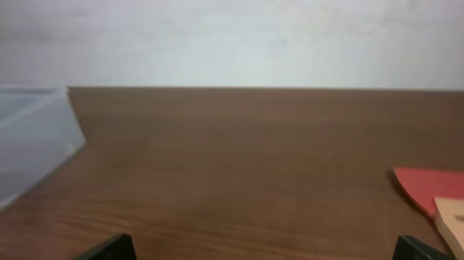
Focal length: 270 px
Still short of the wooden handle at <460, 228> after the jaws advance 30 centimeters straight ahead?

Nope

How far ahead, along the approach direction, is the container at <41, 137> from the gripper fingers (cm)? Round it.

The container at <41, 137> is 27 centimeters ahead.

quick check: the container at <41, 137> left or right of the tool tip

Should be left.

